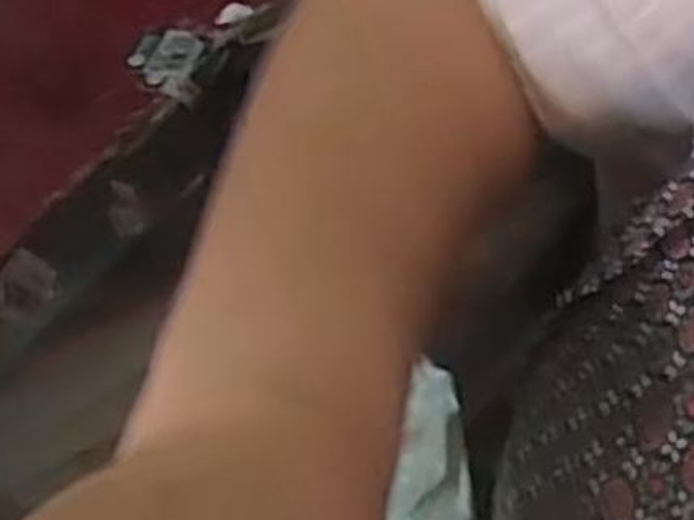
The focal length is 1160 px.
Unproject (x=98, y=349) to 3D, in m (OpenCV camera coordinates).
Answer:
(-0.135, 0.047, 0.656)

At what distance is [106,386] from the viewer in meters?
0.675

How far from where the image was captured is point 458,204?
300mm

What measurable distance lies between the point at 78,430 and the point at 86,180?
0.217 m

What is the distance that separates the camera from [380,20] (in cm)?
32.3

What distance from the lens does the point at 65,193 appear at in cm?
50.4

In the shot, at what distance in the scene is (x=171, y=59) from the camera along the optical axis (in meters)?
0.555

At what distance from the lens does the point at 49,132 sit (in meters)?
0.522

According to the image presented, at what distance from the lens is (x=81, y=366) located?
25.79 inches

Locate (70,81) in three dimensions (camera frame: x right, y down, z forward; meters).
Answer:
(-0.128, -0.084, 0.547)

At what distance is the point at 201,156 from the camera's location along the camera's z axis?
555mm

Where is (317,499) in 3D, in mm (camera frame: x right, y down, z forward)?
(-5, 41, 207)

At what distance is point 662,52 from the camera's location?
28.8cm
